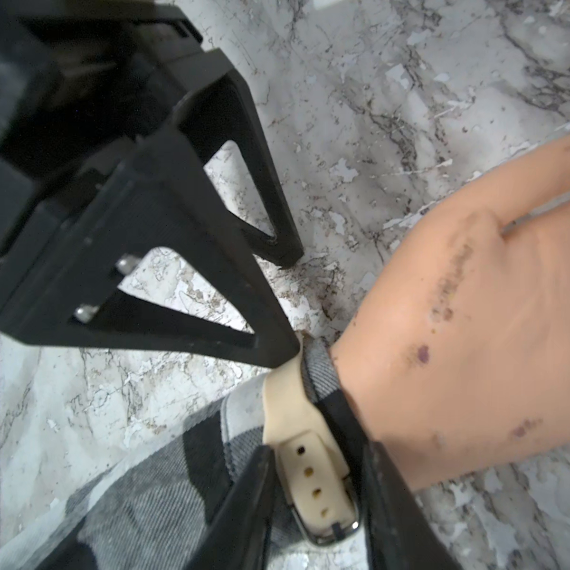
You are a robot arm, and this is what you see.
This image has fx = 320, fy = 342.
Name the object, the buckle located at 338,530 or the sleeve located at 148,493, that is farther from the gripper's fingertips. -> sleeve
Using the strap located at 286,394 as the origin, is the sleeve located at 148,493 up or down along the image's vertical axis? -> down
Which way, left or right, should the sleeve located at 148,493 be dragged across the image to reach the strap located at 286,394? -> right
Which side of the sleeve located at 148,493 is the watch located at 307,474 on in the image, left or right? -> right
